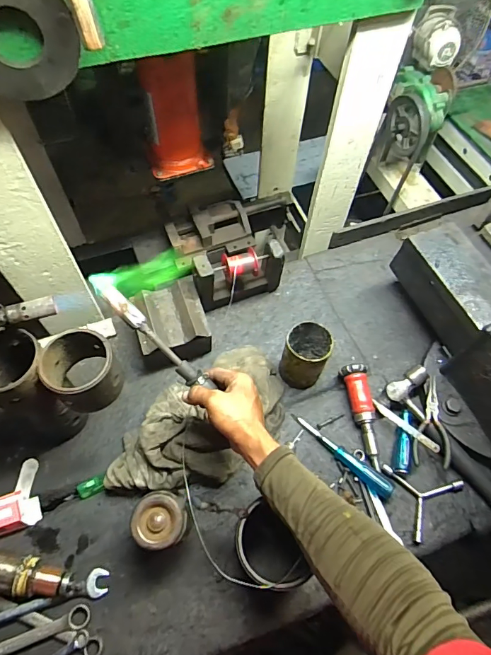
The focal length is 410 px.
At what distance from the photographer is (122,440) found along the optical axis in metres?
0.683

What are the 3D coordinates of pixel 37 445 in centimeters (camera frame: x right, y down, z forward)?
(-34.1, 19.4, 67.6)

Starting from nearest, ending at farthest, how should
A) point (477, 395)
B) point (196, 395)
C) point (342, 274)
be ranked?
point (196, 395) → point (477, 395) → point (342, 274)

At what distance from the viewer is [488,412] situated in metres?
0.656

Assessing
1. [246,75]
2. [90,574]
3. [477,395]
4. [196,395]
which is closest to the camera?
[196,395]

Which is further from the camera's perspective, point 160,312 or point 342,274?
point 342,274

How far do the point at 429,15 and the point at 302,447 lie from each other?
1497 millimetres

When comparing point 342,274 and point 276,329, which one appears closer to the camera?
point 276,329

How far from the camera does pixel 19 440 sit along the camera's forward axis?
675mm

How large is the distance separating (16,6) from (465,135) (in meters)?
1.255

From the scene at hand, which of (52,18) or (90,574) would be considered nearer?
(52,18)

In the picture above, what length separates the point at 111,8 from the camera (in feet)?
1.589

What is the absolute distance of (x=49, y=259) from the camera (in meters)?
0.789

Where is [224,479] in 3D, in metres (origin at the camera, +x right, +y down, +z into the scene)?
(-0.033, 0.240, 0.650)

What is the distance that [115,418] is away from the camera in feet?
2.357

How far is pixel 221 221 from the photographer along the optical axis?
1.086m

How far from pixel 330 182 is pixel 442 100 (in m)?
0.354

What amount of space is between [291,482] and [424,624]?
170 mm

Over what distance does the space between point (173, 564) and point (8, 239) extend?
0.602m

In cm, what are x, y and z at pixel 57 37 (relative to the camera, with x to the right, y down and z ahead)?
(-21.6, -33.4, 47.4)

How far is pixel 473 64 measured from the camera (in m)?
1.562

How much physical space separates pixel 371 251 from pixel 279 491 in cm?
63.5

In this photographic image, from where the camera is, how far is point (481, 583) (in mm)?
1382
